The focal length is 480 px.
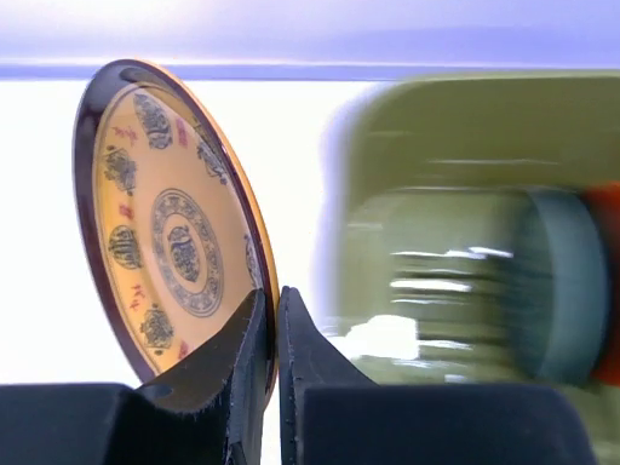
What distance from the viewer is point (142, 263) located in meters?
0.22

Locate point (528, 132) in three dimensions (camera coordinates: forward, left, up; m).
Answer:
(0.399, -0.179, 0.082)

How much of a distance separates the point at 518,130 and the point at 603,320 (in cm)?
16.1

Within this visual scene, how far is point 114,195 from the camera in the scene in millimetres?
219

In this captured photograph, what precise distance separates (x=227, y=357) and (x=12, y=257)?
0.53 m

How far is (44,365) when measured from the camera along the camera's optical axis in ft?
1.52

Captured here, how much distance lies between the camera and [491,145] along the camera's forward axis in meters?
0.41

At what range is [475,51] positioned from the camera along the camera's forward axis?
55.9 cm

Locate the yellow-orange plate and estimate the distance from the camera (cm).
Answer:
(174, 246), 19.9 cm

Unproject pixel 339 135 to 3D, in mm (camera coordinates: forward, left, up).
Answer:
(544, -33, 110)

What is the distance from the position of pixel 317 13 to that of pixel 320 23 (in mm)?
14

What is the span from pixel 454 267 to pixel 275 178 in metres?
0.21

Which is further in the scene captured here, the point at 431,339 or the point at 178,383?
the point at 431,339

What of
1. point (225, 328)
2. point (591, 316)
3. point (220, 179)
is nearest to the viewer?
point (225, 328)

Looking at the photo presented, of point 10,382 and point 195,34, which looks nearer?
point 10,382

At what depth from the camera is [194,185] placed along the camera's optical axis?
0.18 meters

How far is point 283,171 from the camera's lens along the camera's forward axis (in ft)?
1.74

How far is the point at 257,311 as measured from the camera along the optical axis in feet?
0.39
